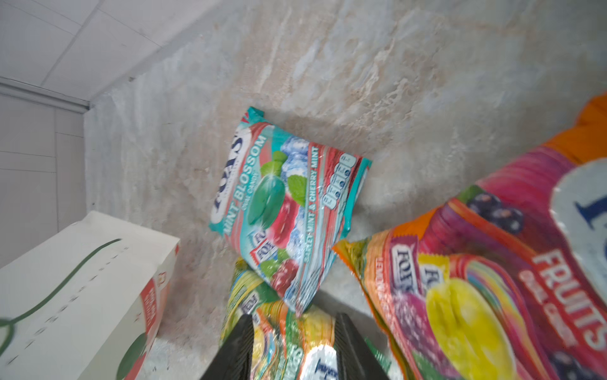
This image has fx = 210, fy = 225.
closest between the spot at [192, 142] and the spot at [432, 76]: spot at [432, 76]
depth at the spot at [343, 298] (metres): 0.191
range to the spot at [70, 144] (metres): 0.578
